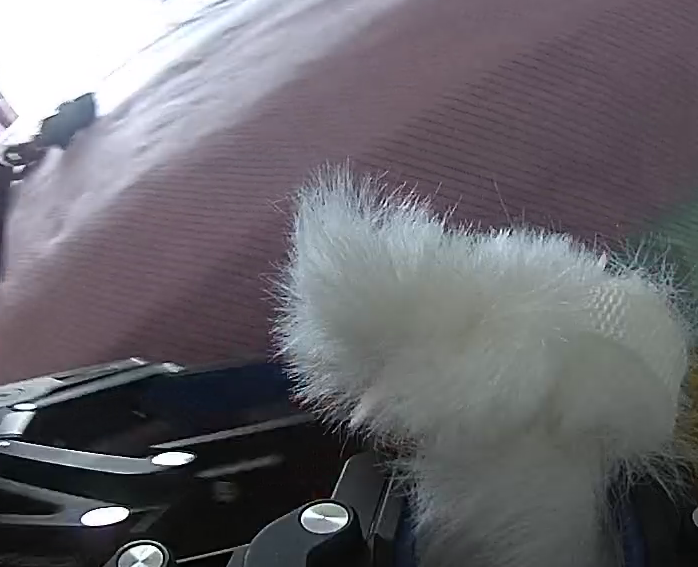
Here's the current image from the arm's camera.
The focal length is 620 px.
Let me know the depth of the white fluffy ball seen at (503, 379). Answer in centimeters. That's 8.2 centimeters.
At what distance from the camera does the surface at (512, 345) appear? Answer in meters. Around 0.083 meters.
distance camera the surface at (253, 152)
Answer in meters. I'd estimate 0.323 meters.
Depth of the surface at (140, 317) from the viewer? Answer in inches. 11.9 inches.
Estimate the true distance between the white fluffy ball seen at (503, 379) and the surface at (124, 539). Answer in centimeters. Straight line: 8.3 centimeters.
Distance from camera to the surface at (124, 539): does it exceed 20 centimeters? Nope.
